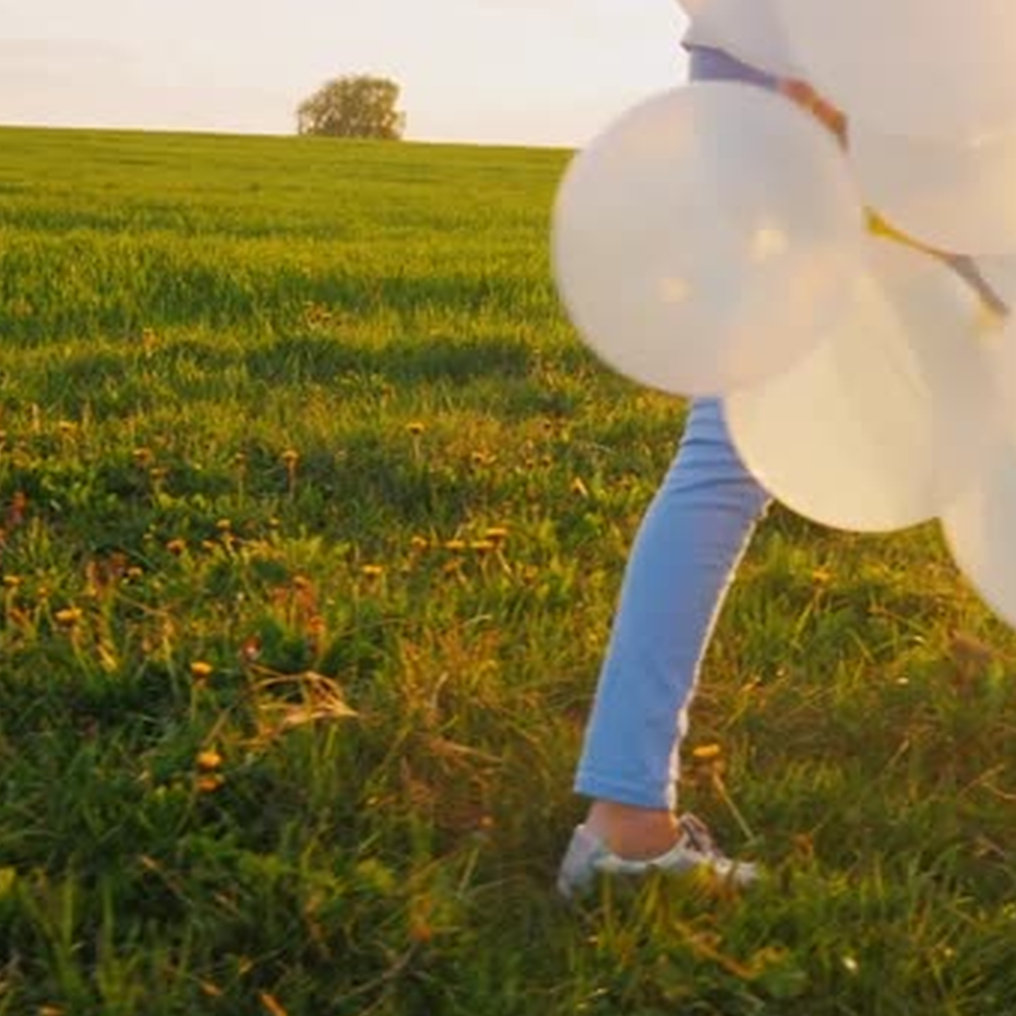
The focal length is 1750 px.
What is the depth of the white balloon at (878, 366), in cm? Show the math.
Opposite edges: (986, 280), (785, 507)
Physical span ≈ 32.9 cm
Span in the image = sqrt((986 - 785)^2 + (507 - 280)^2) = 303 px
Depth = focal length * physical span / span in the image = 1750 * 32.9 / 303 = 190.0 cm
